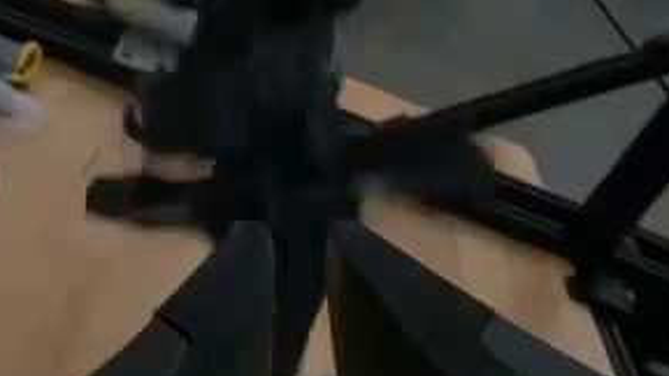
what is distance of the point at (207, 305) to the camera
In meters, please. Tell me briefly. The point at (207, 305) sits about 0.078 m away.
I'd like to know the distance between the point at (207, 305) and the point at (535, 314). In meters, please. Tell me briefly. Best guess: 0.568 m.
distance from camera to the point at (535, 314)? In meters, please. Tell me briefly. I'd say 0.615 m.
